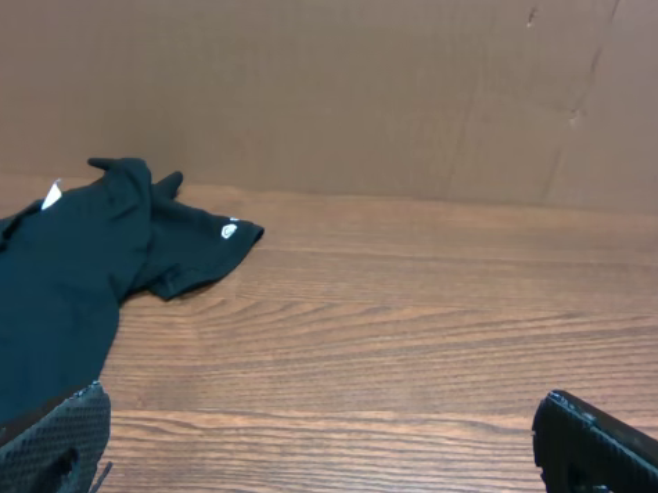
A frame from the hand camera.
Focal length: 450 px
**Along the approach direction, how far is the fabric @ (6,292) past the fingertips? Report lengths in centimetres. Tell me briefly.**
About 20.0 centimeters along the axis.

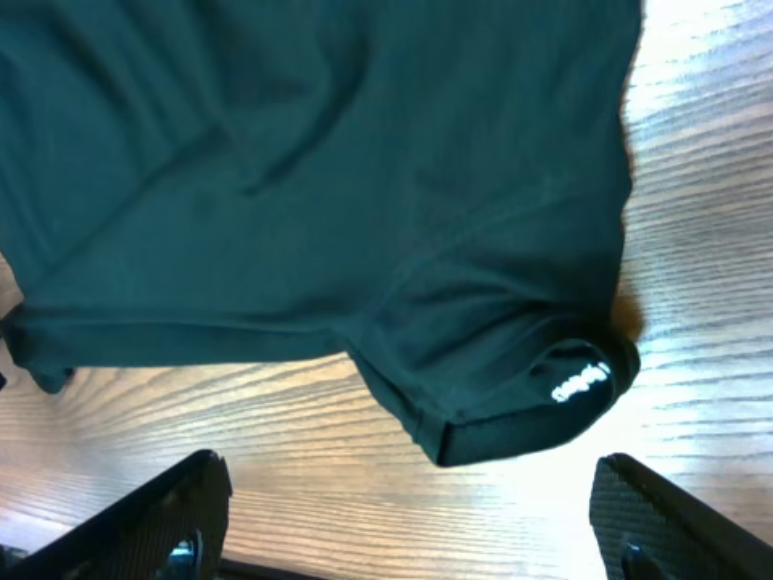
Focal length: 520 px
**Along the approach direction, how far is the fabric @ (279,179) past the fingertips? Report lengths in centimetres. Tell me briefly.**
About 21.1 centimeters along the axis.

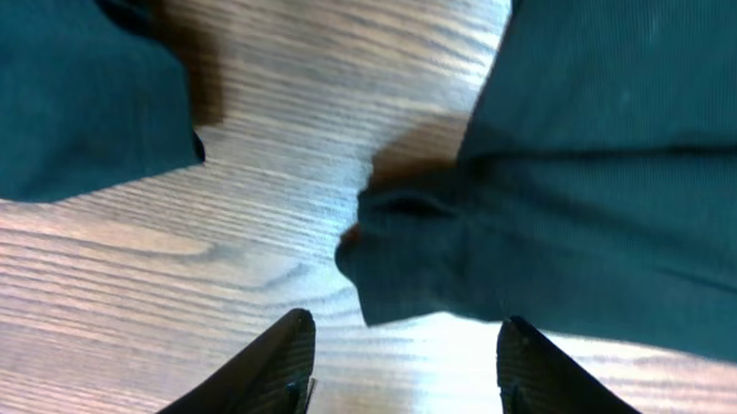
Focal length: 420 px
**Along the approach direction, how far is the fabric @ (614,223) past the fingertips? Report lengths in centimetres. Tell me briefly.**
About 5.7 centimeters along the axis.

